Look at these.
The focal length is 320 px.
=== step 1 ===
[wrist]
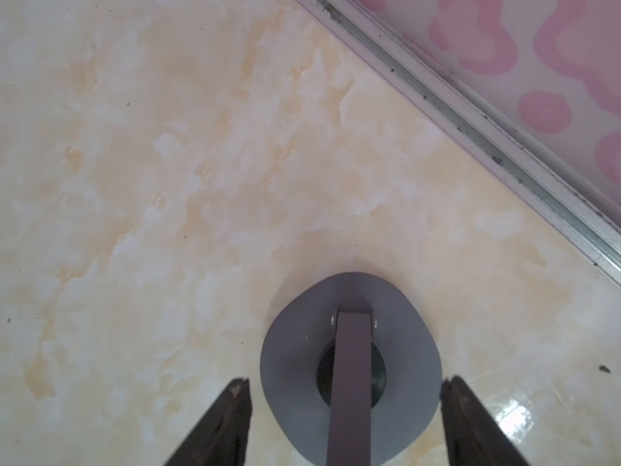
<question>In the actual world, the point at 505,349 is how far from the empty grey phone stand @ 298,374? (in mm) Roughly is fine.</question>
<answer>approx. 104 mm</answer>
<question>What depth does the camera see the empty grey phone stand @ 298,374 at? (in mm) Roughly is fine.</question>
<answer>approx. 162 mm</answer>
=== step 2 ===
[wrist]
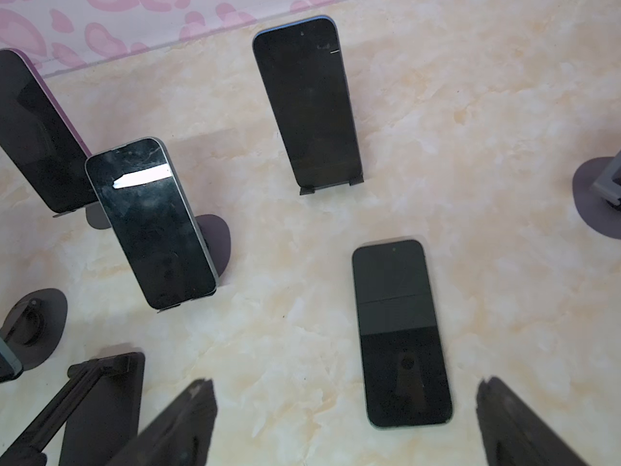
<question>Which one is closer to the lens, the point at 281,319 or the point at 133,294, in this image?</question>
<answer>the point at 281,319</answer>
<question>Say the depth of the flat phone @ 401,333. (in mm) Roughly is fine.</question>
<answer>approx. 283 mm</answer>
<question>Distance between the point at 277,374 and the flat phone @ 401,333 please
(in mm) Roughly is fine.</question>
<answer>approx. 119 mm</answer>
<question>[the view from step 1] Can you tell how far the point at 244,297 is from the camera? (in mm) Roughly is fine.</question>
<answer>approx. 180 mm</answer>
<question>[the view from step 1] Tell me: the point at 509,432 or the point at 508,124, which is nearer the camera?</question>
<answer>the point at 509,432</answer>
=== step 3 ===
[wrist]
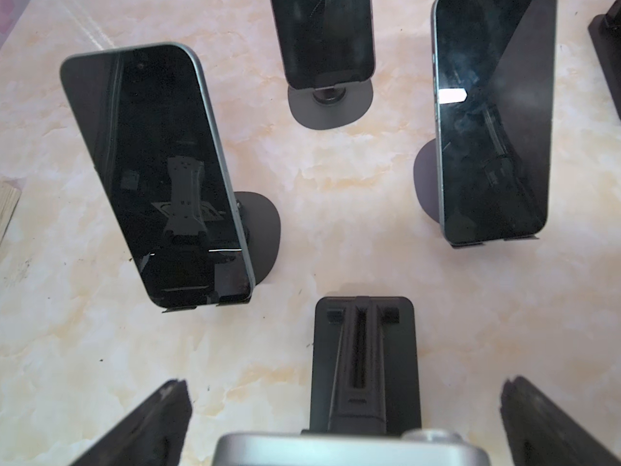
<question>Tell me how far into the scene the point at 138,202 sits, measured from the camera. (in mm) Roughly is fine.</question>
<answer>approx. 201 mm</answer>
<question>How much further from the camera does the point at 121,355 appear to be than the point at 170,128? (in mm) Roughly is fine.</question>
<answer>approx. 85 mm</answer>
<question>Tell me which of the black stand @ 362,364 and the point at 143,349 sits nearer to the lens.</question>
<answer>the black stand @ 362,364</answer>
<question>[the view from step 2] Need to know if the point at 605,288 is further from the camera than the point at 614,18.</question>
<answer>no</answer>
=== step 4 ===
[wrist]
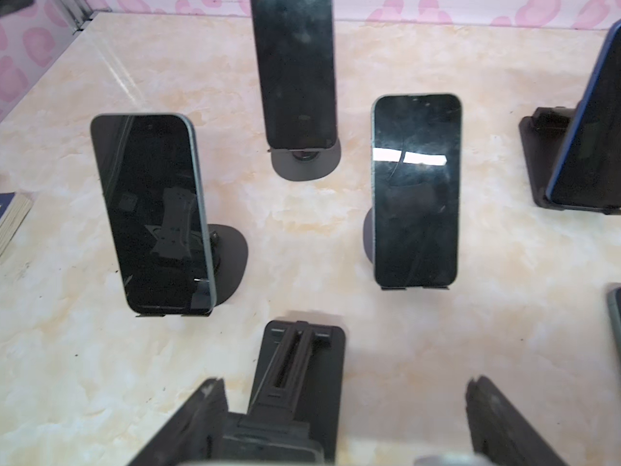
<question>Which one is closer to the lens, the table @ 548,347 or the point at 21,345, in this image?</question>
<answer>the table @ 548,347</answer>
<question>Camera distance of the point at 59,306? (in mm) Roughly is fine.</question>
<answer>approx. 334 mm</answer>
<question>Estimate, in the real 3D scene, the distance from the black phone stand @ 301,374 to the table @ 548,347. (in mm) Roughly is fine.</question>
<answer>approx. 202 mm</answer>
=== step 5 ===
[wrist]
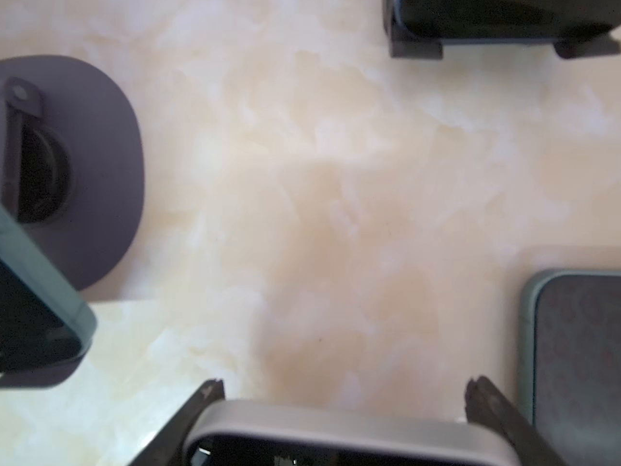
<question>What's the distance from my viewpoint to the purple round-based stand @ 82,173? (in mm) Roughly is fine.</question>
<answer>approx. 124 mm</answer>
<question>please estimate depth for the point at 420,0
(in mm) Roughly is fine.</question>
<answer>approx. 83 mm</answer>
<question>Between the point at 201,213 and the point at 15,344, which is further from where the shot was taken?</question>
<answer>the point at 201,213</answer>
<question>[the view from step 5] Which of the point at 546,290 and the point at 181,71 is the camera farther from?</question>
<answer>the point at 181,71</answer>
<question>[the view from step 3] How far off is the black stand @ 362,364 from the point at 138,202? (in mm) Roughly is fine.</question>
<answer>approx. 155 mm</answer>
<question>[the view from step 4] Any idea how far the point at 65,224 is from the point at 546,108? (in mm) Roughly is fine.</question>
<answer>approx. 540 mm</answer>
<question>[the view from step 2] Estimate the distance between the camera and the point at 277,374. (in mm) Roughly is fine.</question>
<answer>approx. 310 mm</answer>
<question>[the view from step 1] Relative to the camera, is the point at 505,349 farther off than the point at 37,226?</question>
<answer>no</answer>
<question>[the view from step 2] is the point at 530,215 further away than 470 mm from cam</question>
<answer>no</answer>
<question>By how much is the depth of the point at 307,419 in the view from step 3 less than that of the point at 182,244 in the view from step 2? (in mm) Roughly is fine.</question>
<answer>98 mm</answer>
